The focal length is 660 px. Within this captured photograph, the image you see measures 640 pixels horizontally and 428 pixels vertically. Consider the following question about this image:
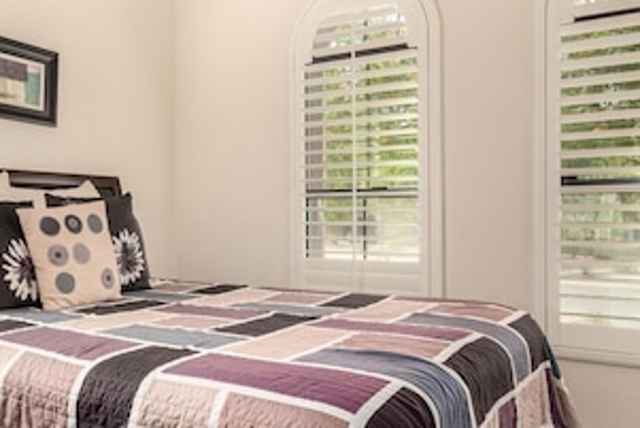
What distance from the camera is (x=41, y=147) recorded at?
310 cm

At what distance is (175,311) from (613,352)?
1819 mm

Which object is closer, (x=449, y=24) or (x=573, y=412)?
(x=573, y=412)

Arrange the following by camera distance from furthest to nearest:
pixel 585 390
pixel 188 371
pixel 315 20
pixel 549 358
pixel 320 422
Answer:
pixel 315 20
pixel 585 390
pixel 549 358
pixel 188 371
pixel 320 422

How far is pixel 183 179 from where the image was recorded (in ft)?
13.0

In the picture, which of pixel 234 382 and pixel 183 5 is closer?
pixel 234 382

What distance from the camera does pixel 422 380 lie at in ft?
4.56

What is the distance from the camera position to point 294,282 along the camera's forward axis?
11.7 ft

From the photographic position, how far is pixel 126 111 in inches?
143

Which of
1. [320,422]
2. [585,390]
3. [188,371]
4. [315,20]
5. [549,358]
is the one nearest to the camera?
[320,422]

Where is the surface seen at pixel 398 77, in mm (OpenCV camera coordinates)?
(355, -653, 3306)

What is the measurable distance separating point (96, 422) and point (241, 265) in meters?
2.45

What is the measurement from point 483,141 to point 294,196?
98cm

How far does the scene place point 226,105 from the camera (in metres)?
3.80

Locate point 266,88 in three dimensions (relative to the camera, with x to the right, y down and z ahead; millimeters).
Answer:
(-308, -693, 3673)

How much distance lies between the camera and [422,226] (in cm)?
326

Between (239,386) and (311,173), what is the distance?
2.33 meters

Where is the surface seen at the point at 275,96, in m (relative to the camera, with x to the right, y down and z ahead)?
(-0.26, -0.64, 3.64)

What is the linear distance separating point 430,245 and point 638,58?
1.11m

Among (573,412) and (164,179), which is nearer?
(573,412)

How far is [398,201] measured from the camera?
3314 millimetres

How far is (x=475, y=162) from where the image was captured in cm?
317

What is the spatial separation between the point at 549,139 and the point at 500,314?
1.07 meters
